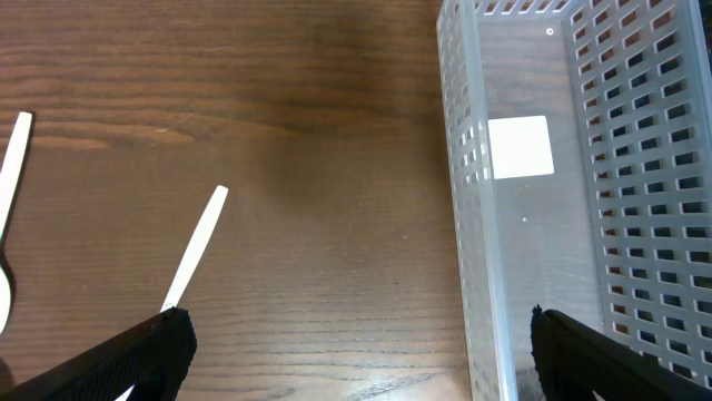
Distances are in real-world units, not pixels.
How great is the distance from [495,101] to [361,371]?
0.736 feet

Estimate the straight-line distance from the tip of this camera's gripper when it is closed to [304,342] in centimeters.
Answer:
17.8

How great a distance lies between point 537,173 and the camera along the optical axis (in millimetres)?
275

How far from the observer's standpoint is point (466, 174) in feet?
0.740

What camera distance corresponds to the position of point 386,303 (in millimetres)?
261

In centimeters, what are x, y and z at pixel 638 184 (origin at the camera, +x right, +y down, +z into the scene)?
(17.9, -1.1, 22.9)

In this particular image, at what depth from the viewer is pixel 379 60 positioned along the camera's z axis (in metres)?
0.277

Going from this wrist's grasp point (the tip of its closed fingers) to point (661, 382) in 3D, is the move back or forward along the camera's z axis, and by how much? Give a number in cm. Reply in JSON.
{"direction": "back", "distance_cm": 3.7}

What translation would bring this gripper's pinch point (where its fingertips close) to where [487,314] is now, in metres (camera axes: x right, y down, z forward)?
(0.069, 0.026, 0.094)

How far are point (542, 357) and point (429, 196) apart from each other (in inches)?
7.26

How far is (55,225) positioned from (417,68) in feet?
0.948

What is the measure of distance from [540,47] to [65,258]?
0.388 meters

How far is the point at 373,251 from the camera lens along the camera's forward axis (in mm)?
264

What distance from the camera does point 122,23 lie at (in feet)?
0.889

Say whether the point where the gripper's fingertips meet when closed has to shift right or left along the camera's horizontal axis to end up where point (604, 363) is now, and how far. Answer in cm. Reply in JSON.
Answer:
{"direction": "right", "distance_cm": 4.8}

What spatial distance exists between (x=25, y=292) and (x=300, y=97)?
23.7 centimetres

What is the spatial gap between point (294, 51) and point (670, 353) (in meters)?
0.321

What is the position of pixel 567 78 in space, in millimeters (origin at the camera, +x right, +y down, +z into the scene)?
(165, -97, 282)

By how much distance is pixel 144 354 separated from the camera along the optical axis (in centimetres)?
7.6

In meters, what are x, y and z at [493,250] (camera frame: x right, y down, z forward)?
(0.067, 0.024, 0.179)

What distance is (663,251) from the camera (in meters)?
0.218

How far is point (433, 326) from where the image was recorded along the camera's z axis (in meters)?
0.261
